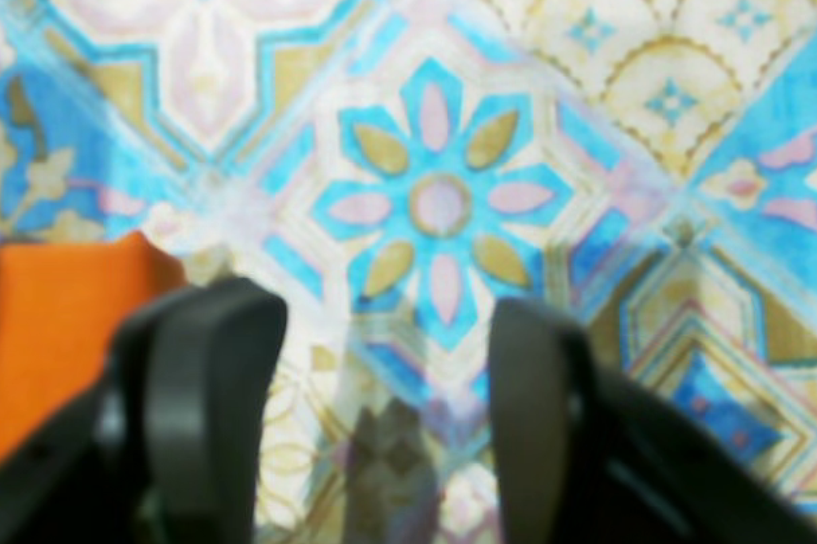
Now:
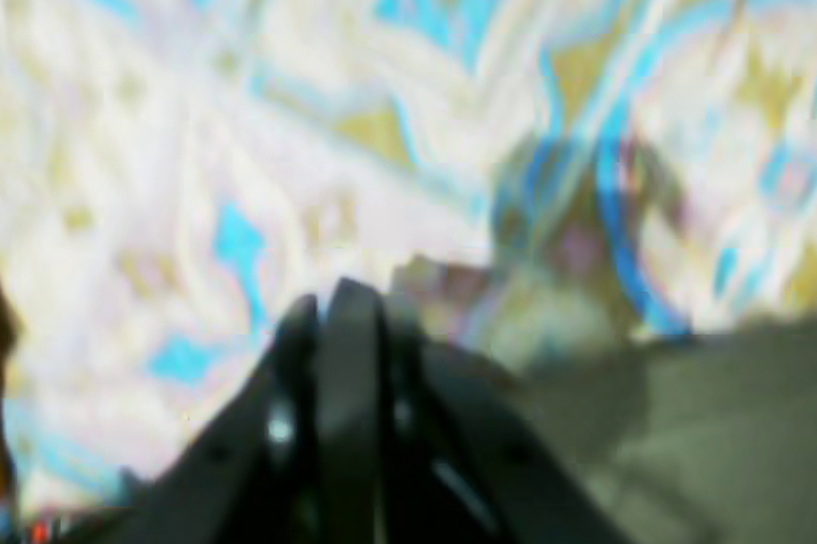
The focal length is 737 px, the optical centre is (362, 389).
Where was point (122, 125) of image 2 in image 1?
[386, 492]
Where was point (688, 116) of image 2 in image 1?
out of view
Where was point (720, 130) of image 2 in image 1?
out of view
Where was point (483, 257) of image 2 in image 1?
out of view
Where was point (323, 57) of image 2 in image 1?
hidden
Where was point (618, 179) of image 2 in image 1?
out of view
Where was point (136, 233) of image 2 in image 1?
out of view
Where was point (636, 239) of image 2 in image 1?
out of view
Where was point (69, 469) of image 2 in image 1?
out of view
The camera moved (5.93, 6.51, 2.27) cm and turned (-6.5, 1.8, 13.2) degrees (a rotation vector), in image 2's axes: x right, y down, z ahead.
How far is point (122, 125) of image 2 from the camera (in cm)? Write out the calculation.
In image 1: (386, 492)
Lens distortion: small
Corrected for the turn = (386, 492) rotated by (6.5, -1.8, -13.2) degrees = (376, 403)
Parallax in y = 403 - 125 = 278 px
Pixels from centre = 403 - 389 = 14 px
Depth = (focal length * move down - pixels from centre * move ahead) / parallax = (737 * 6.51 - 14 * 2.27) / 278 = (4797.87 - 31.78) / 278 = 4766.09 / 278 = 17.1 cm
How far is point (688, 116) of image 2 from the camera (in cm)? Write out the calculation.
In image 1: out of view, so can't triangulate
Depth by eye ≈ 16.5 cm
